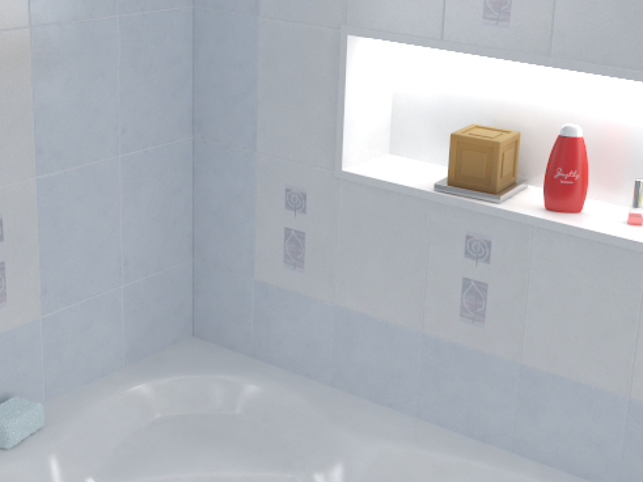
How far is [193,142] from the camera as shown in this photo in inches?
117

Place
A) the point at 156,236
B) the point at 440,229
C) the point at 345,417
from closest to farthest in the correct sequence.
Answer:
the point at 440,229, the point at 345,417, the point at 156,236

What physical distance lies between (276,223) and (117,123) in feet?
1.49

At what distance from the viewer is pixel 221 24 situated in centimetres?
281

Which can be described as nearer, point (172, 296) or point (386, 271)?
point (386, 271)

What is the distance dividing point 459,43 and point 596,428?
2.84 ft

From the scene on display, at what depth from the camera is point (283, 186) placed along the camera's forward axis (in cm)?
282

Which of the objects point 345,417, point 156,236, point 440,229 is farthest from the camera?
point 156,236

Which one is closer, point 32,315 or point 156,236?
point 32,315

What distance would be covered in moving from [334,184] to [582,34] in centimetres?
73

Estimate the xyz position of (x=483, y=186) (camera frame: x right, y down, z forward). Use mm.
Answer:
(355, -119, 2525)

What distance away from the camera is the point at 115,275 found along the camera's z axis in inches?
113

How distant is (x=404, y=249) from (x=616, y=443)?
0.63m

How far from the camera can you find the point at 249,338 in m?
3.02

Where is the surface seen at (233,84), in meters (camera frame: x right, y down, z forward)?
(-0.21, -0.38, 2.84)

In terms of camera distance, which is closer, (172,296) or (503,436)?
(503,436)

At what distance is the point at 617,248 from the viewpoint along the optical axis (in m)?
2.33

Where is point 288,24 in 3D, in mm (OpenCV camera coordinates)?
(-76, -504, 2690)

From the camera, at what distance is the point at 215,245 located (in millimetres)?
3015

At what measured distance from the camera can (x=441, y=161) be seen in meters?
2.76

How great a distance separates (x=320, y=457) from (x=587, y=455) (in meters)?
0.60

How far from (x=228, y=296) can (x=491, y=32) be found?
3.46 ft

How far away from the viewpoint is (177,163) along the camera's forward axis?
294cm
